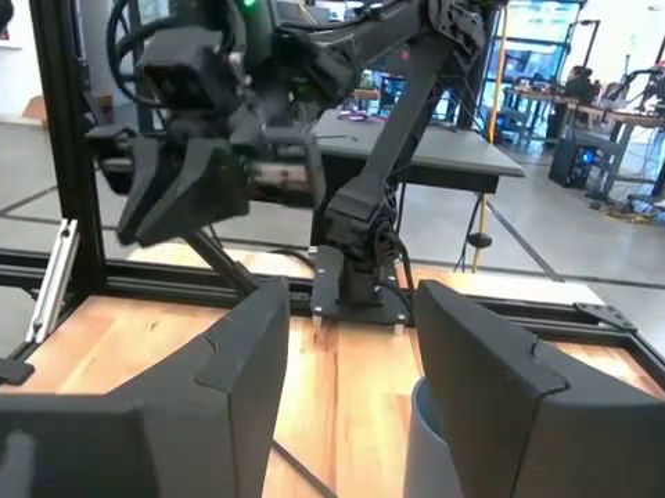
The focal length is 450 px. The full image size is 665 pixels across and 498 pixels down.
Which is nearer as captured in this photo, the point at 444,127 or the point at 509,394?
the point at 509,394

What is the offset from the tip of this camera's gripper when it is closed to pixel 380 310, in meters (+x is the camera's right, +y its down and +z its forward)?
(0.056, 0.062, 0.484)

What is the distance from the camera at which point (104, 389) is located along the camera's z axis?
0.440 meters

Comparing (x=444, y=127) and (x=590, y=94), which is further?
(x=590, y=94)

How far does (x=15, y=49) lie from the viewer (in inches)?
174.42

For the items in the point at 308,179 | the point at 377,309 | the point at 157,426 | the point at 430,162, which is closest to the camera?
the point at 157,426

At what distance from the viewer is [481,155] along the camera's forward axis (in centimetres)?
101.3

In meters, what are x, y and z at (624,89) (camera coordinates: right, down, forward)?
(2.674, -1.468, 4.165)

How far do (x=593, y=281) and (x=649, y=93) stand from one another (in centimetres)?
211.5

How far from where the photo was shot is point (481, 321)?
0.269 ft

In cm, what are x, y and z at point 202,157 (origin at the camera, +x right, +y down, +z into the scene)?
(-8.4, -6.0, 28.7)

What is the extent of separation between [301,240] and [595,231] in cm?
253.0

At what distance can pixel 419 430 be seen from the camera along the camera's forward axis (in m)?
0.289

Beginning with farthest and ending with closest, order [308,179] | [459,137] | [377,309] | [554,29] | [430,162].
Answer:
[554,29], [459,137], [430,162], [377,309], [308,179]

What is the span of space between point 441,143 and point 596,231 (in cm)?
324.5

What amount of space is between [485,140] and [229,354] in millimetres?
1246

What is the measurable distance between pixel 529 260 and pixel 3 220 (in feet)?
11.197

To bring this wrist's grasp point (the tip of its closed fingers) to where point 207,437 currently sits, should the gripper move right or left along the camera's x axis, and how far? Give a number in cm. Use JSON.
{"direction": "left", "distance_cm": 2.1}

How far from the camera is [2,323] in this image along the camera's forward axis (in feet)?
5.964

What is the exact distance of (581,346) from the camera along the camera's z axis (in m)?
0.602

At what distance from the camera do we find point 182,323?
1.822ft

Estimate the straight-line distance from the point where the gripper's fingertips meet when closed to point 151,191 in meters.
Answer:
0.225

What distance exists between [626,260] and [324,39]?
350.7 centimetres

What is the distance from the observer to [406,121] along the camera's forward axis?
55.2 centimetres

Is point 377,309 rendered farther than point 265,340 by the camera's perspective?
Yes

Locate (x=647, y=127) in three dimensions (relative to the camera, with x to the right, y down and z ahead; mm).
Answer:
(2682, -1032, 3868)

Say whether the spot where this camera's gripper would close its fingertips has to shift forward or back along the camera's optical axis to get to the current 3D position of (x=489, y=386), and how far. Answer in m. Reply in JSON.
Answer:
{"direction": "back", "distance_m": 0.037}
